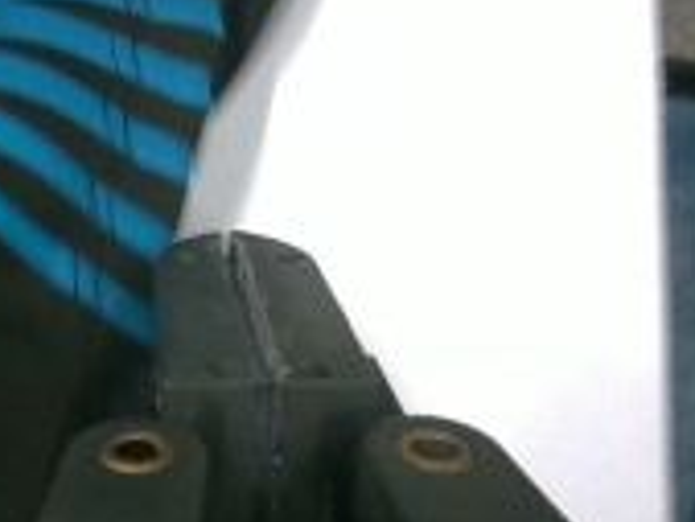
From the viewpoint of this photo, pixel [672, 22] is 93.0 cm away.
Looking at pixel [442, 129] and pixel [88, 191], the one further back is pixel [442, 129].
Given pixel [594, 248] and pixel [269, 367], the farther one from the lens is pixel [594, 248].
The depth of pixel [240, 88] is 12.1 cm.
